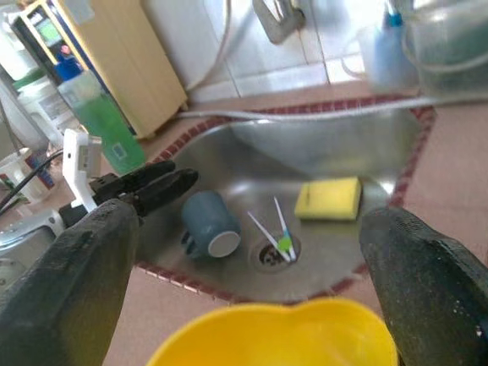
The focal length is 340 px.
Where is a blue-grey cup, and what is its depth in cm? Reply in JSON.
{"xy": [209, 224], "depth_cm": 55.4}
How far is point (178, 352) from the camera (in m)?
0.157
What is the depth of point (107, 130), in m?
0.550
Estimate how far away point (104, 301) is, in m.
0.075
